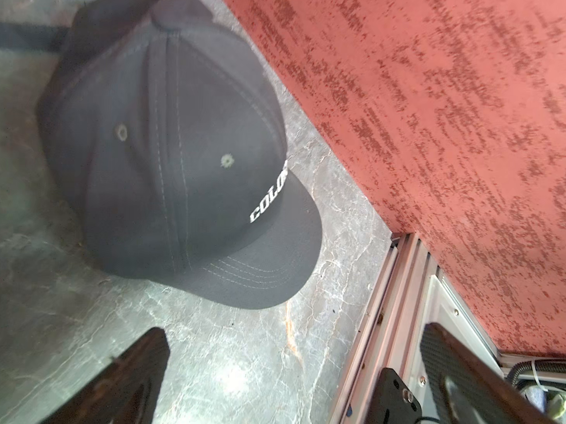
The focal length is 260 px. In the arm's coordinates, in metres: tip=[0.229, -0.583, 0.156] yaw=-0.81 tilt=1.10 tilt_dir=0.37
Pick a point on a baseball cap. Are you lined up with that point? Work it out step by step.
Baseball cap: at (162, 123)
Spot straight below the gripper: (180, 339)
Error right in the picture ≈ -0.057 m
Error up in the picture ≈ 0.091 m
Picture right, in the arm's axes = (cos(yaw), sin(yaw)) = (cos(-0.81), sin(-0.81)) = (0.689, -0.724)
Picture up, in the arm's axes = (-sin(yaw), cos(yaw)) = (0.724, 0.689)
Move = error right * picture right + error up * picture up = -0.057 * (0.689, -0.724) + 0.091 * (0.724, 0.689) = (0.027, 0.104) m
New position = tip + move = (0.229, -0.583) + (0.027, 0.104) = (0.256, -0.479) m
Distance to move = sqrt(0.027^2 + 0.104^2) = 0.107 m
Lined up (within 0.02 m)? 0.107 >= 0.02, so no
